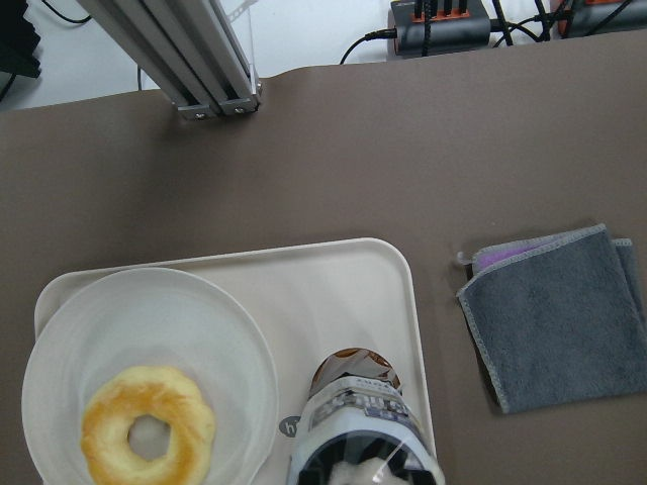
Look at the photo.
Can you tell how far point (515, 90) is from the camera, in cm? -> 38.9
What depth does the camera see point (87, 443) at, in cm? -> 34.7
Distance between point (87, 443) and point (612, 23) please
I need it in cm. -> 58.8
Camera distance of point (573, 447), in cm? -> 35.5
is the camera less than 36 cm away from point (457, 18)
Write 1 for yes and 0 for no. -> 0
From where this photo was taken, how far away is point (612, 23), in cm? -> 44.8
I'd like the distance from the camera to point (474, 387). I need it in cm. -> 36.5
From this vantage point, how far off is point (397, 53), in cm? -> 48.4
